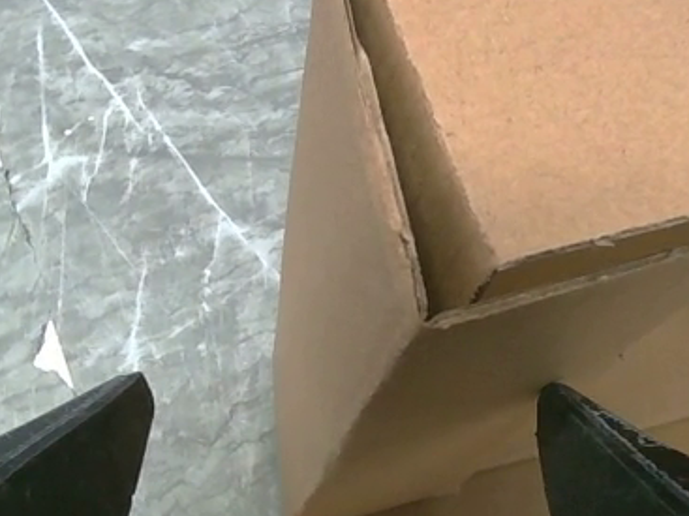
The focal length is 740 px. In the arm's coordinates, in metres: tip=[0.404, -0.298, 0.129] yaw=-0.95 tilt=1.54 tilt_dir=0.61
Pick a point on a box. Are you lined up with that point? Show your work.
Box: at (631, 151)
Where the gripper would land if lowered straight down: (340, 397)
Offset right in the picture ≈ 0.022 m
Offset up in the picture ≈ -0.009 m (measured in the arm's xy plane; from this camera angle, the point appears above the landing spot)
Picture right, in the arm's axes = (cos(yaw), sin(yaw)) = (cos(-0.95), sin(-0.95)) = (0.582, -0.813)
Picture up, in the arm's axes = (-sin(yaw), cos(yaw)) = (0.813, 0.582)
Move = offset right * picture right + offset up * picture up = 0.022 * (0.582, -0.813) + (-0.009) * (0.813, 0.582) = (0.005, -0.023) m
New position = tip + move = (0.404, -0.298) + (0.005, -0.023) = (0.409, -0.321) m
Length of the move = sqrt(0.005^2 + (-0.023)^2) = 0.024 m
Lined up (within 0.02 m)? 0.024 >= 0.02, so no
